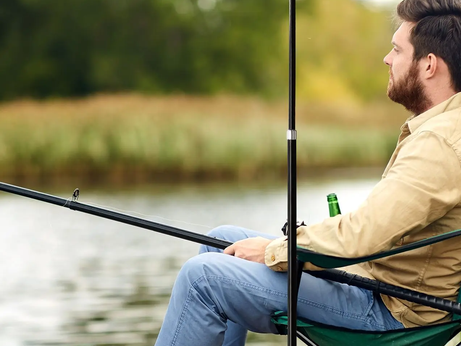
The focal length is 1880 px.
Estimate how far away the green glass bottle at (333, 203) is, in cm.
456.2
